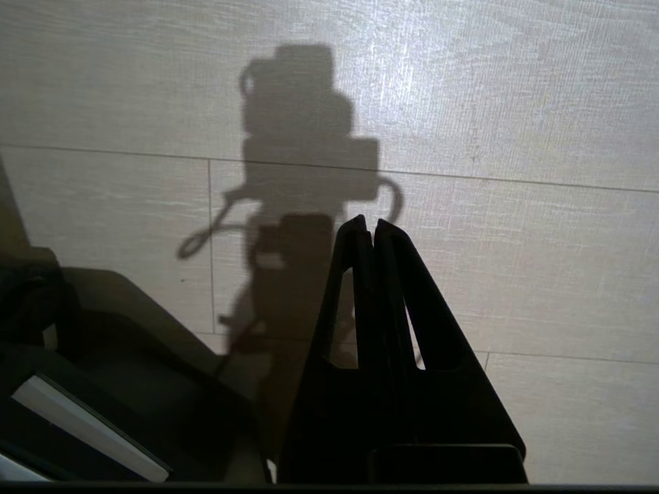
Query: Less than 100 cm from the camera: is that where the pale plank floor at [583, 261] is?
Result: yep
Query: depth from camera for the spot at pixel [76, 420]
Measure in centimeters.
Result: 29.3 cm
Query: How far away does the spot at pixel [515, 196] sit from the point where this was shot in centimeters?
Result: 43.9 cm
Query: Depth estimate for the spot at pixel [557, 25], please. Measure in centimeters.
Result: 38.4 cm
Query: How far is the spot at pixel [508, 241] from me, looking through this camera in centimeters?
Result: 45.5 cm
Query: Is the separation between the spot at pixel [591, 33] and the camera under 20 cm?
Result: nope
